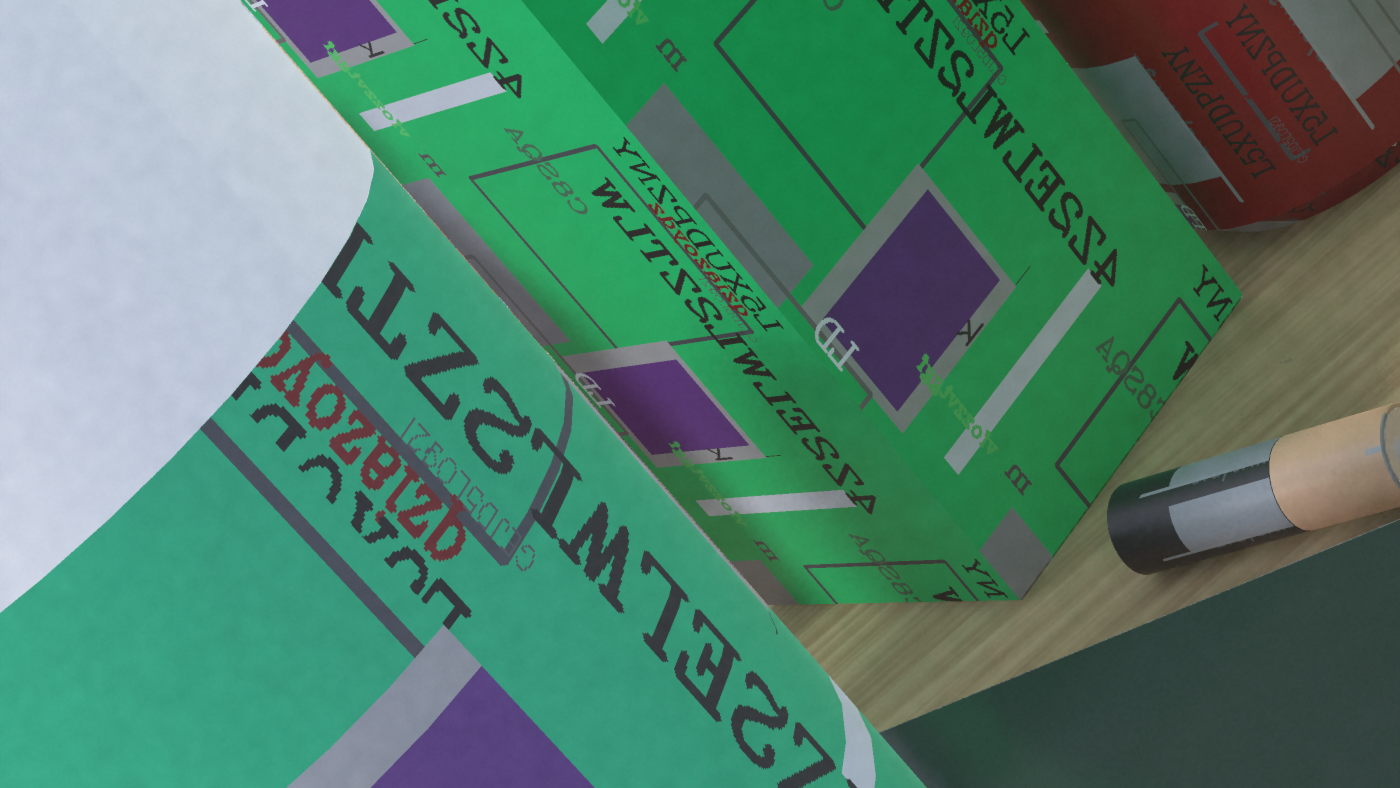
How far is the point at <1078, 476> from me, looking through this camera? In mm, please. 502
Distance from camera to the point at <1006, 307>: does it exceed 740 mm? no
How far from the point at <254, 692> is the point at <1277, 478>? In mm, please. 209
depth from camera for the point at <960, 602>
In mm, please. 508
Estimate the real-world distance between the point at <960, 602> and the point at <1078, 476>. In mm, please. 28
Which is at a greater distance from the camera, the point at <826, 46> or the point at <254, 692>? point at <826, 46>
